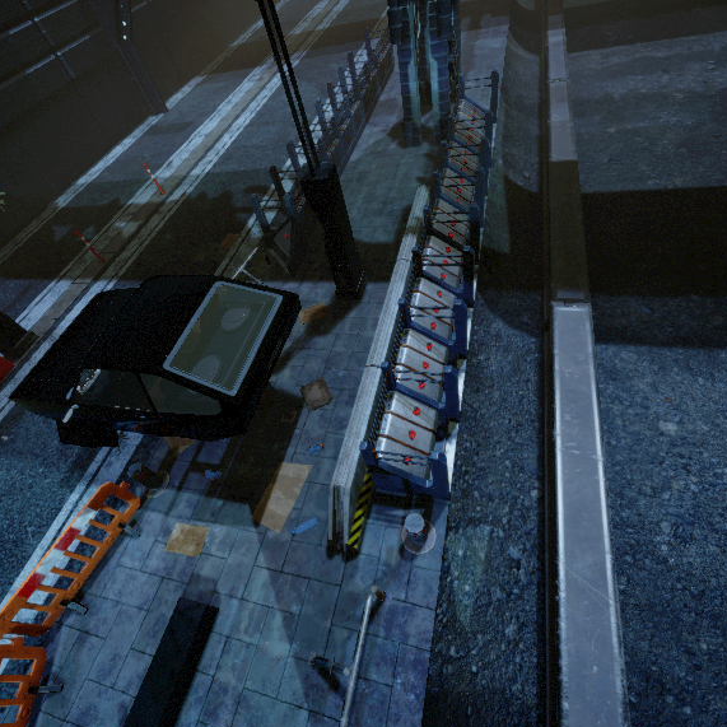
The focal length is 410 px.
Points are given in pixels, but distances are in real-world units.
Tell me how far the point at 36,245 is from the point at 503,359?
14154 mm

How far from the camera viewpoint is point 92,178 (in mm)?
15139

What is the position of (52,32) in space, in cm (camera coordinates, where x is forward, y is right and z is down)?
(1420, -1049, -1115)

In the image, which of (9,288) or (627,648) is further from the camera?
(9,288)

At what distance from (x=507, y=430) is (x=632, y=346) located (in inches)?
121

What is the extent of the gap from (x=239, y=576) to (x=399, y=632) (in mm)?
2212

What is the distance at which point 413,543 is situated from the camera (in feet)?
17.0

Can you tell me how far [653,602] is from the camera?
16.9ft

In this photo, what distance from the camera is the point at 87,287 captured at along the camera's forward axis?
35.0ft

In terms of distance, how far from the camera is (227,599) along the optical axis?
521 cm

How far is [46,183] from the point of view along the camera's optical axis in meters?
14.4

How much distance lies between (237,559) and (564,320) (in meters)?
6.63

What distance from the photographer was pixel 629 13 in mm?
17284

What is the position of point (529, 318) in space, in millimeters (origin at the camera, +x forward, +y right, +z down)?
(8317, 3371, -893)

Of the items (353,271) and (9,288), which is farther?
(9,288)

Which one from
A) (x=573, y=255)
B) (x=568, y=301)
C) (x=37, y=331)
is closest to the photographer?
(x=568, y=301)

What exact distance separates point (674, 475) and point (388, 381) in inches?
180

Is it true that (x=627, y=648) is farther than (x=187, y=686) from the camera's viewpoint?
Yes

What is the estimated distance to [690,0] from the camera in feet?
55.1

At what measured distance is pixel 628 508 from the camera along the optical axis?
5899 mm

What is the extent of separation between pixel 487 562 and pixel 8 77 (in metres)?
19.0

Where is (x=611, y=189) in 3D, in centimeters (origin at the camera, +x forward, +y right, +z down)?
(1051, 633, -443)

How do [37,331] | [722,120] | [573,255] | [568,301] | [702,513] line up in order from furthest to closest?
[722,120]
[37,331]
[573,255]
[568,301]
[702,513]
